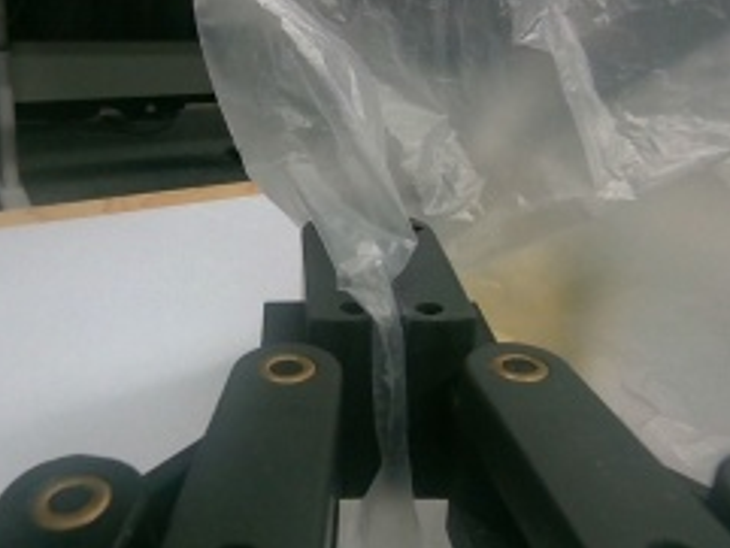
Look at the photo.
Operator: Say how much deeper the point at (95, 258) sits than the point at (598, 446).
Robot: Something like 32.2 cm.
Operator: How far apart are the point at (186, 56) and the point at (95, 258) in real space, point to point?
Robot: I'd say 158.2 cm.
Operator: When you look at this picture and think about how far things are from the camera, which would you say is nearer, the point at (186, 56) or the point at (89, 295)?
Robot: I'd say the point at (89, 295).
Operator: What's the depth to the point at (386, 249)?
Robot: It's about 10.3 cm away.
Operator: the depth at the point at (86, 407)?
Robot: Roughly 28.8 cm from the viewpoint.
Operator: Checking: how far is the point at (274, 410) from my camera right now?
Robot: About 7.0 cm.
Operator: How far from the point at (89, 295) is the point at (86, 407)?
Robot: I'd say 8.8 cm.
